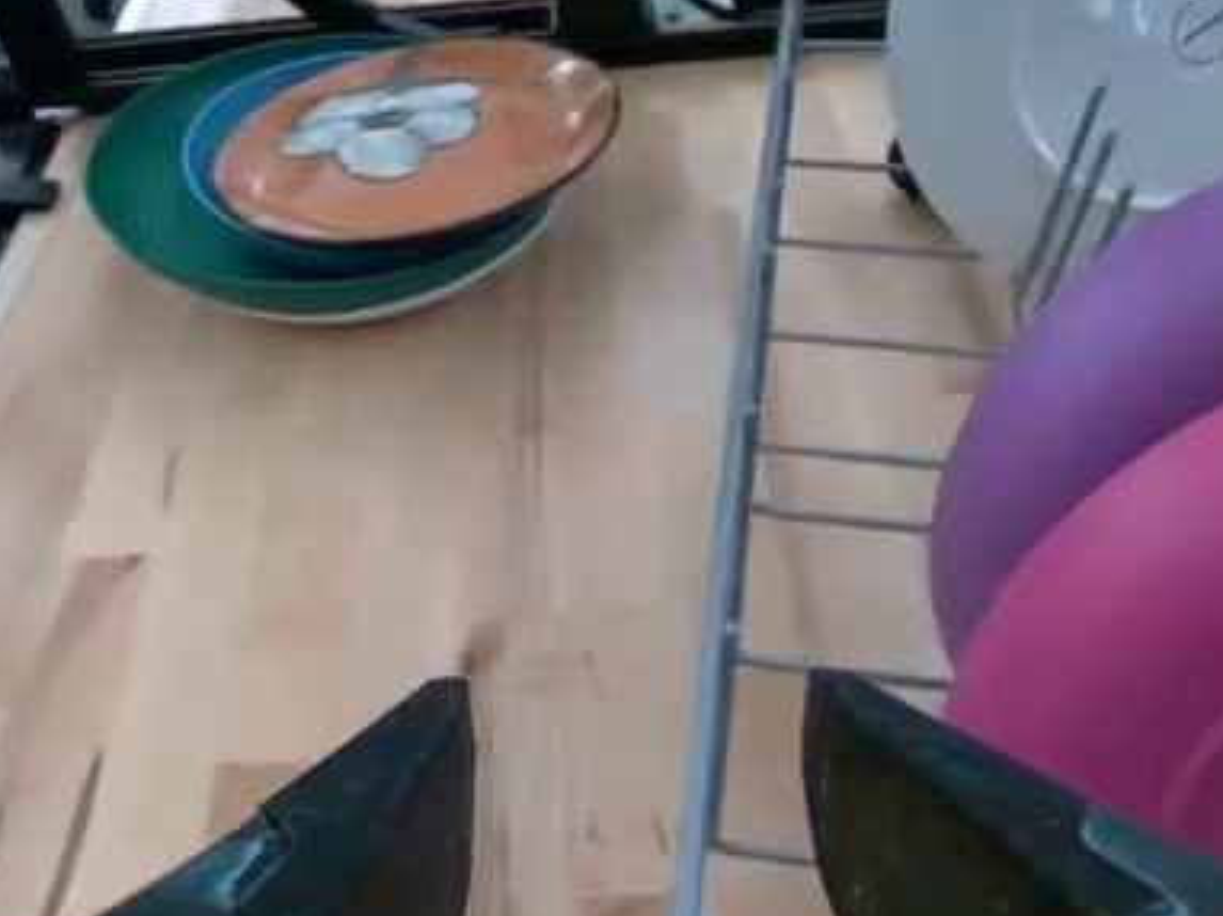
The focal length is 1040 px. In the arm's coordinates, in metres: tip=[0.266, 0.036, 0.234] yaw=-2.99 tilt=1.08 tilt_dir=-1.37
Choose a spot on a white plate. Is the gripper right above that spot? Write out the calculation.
White plate: at (1221, 59)
Spot straight below the gripper: below the image
Error right in the image: about 0.233 m
Error up in the image: about 0.337 m
Image right, in the arm's axes = (cos(yaw), sin(yaw)) = (cos(-2.99), sin(-2.99)) = (-0.989, -0.151)
Image up, in the arm's axes = (-sin(yaw), cos(yaw)) = (0.151, -0.989)
Move = error right * image right + error up * image up = 0.233 * (-0.989, -0.151) + 0.337 * (0.151, -0.989) = (-0.180, -0.368) m
Goal = tip + move = (0.266, 0.036) + (-0.180, -0.368) = (0.086, -0.332) m
Distance to move = sqrt((-0.180)^2 + (-0.368)^2) = 0.410 m
Lined up (within 0.02 m)? 0.410 >= 0.02, so no
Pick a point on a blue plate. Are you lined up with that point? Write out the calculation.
Blue plate: at (315, 257)
Spot straight below the gripper: below the image
Error right in the image: about -0.141 m
Error up in the image: about 0.386 m
Image right, in the arm's axes = (cos(yaw), sin(yaw)) = (cos(-2.99), sin(-2.99)) = (-0.989, -0.151)
Image up, in the arm's axes = (-sin(yaw), cos(yaw)) = (0.151, -0.989)
Move = error right * image right + error up * image up = -0.141 * (-0.989, -0.151) + 0.386 * (0.151, -0.989) = (0.198, -0.360) m
Goal = tip + move = (0.266, 0.036) + (0.198, -0.360) = (0.464, -0.324) m
Distance to move = sqrt(0.198^2 + (-0.360)^2) = 0.411 m
Lined up (within 0.02 m)? 0.411 >= 0.02, so no
